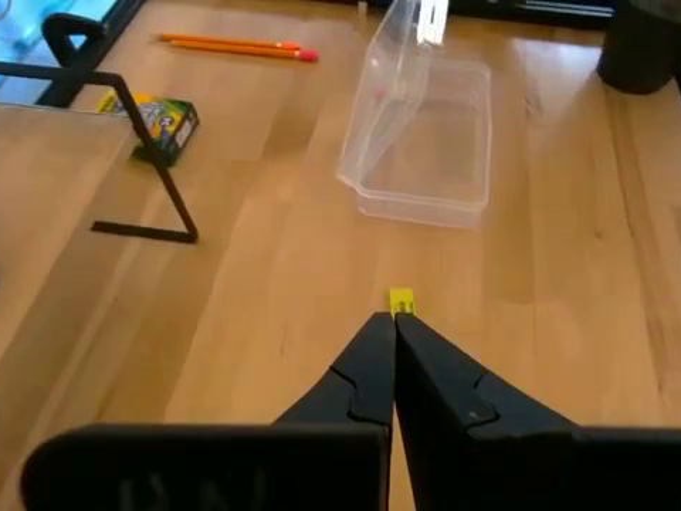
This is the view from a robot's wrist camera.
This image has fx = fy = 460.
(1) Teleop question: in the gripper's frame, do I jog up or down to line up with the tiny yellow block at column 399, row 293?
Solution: down
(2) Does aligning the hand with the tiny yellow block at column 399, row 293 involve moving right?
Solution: yes
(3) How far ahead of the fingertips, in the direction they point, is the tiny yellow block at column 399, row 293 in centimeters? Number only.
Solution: 27.1
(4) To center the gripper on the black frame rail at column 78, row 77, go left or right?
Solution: left
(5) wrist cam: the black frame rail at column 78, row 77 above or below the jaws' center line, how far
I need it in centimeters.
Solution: 6.5 up
